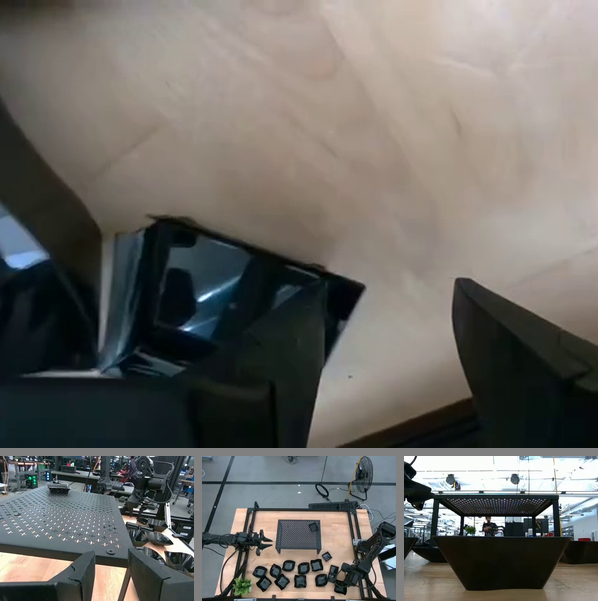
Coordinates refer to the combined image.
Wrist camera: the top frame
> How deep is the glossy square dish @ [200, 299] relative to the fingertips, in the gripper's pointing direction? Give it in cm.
I'd say 0.9 centimetres.
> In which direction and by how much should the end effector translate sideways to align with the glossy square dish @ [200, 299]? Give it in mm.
54 millimetres left, roughly.
